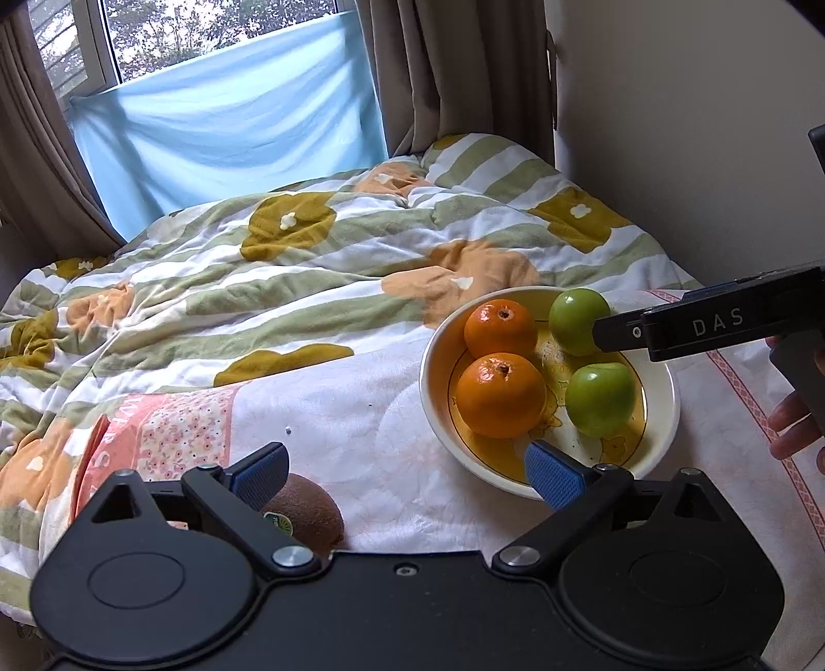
Prompt: Please state where the brown kiwi is relative to the camera as three numbers (x, y, z) in cm, using axes x forward, y left, z up.
Response: (21.8, 5.8, -9.2)

